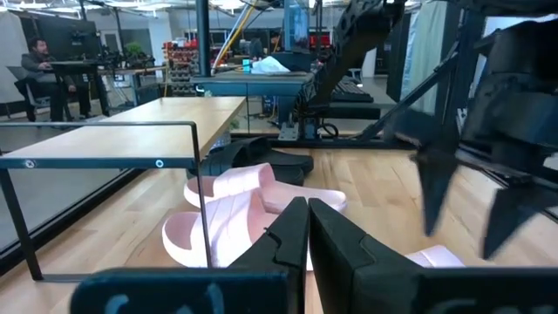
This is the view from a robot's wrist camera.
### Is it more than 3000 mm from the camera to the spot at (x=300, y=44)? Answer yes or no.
no

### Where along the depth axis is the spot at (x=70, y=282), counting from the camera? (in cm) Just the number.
32.5

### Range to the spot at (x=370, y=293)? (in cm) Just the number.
4.9

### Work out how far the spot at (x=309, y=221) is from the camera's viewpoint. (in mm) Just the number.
86

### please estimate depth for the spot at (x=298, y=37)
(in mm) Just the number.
1266

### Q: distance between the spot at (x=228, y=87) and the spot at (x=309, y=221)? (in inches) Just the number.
43.1

